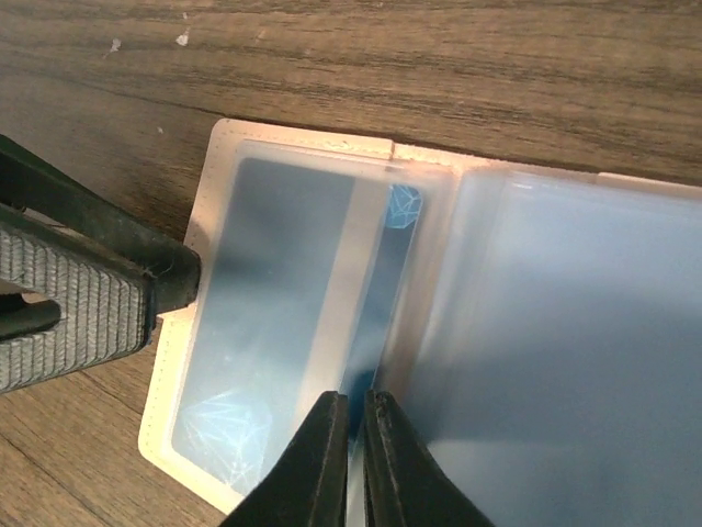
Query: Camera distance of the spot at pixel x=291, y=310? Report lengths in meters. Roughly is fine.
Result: 0.11
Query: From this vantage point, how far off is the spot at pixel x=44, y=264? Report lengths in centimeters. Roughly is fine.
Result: 8
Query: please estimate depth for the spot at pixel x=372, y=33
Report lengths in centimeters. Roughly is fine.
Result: 11
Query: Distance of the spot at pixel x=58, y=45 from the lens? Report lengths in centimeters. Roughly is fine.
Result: 17
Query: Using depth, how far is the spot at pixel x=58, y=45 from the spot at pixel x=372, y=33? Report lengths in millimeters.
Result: 135
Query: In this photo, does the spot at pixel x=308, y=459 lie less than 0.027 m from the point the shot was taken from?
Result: no
